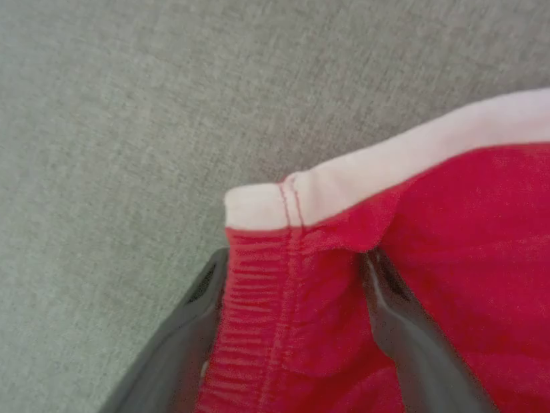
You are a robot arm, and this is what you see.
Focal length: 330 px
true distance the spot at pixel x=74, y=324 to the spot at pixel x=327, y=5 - 14.9 cm
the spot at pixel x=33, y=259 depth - 14.2 cm
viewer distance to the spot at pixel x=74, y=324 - 13.5 cm
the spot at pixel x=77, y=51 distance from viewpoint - 13.4 cm
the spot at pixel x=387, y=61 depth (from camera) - 9.8 cm
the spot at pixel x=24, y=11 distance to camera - 14.5 cm
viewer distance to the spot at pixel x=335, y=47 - 10.2 cm
